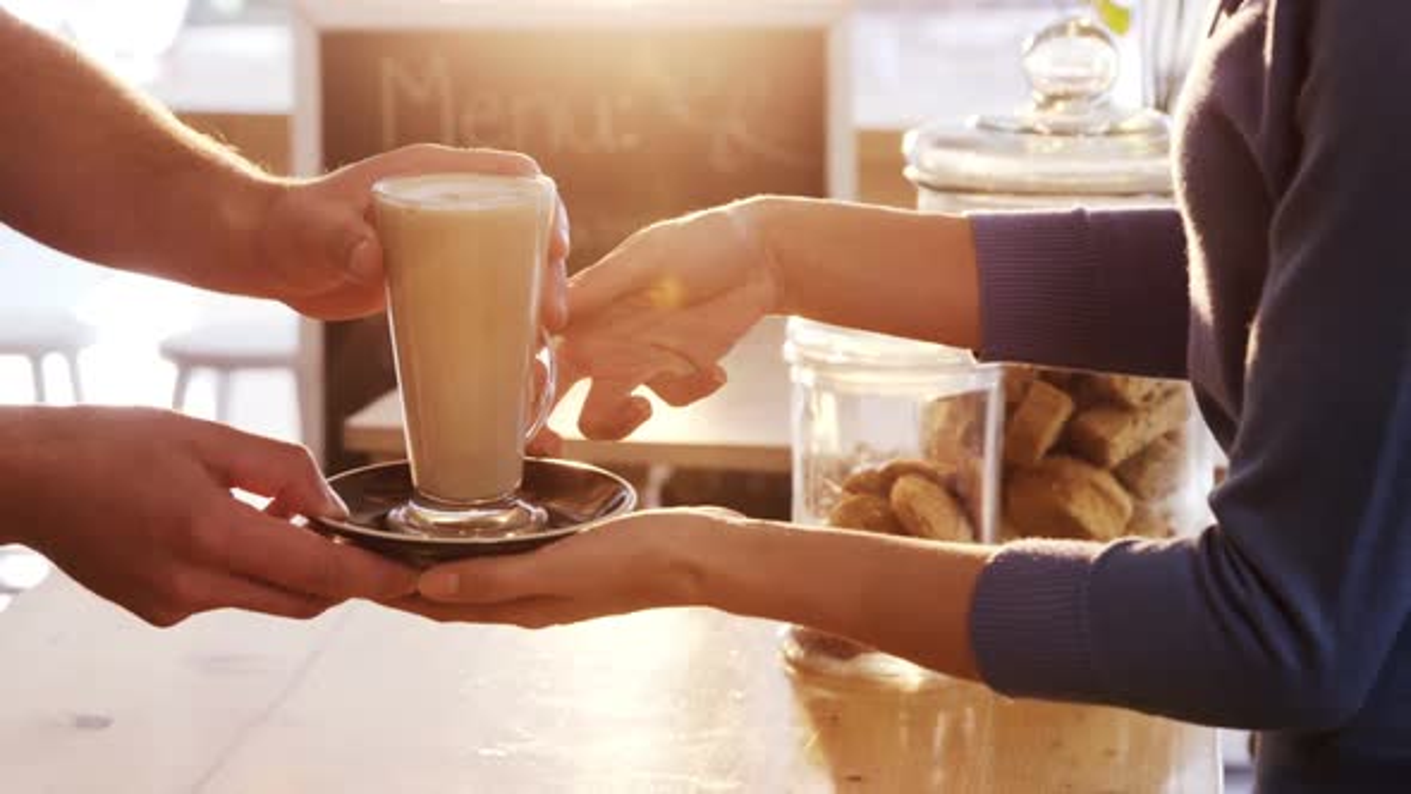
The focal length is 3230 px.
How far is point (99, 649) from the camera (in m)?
1.533
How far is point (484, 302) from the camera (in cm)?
134.5
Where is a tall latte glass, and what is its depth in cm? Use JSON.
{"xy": [465, 343], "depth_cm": 135.4}
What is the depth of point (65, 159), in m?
1.665
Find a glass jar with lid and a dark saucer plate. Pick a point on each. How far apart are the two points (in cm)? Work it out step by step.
Glass jar with lid: pixel (1048, 410), depth ≈ 161.4 cm
Dark saucer plate: pixel (539, 489), depth ≈ 143.7 cm
Difference in the image plane ≈ 24.8 cm
Depth difference = 161.4 − 143.7 = 17.7 cm
Total distance = √(difference in the image plane² + depth difference²) = √(24.8² + 17.7²) = 30.5 cm
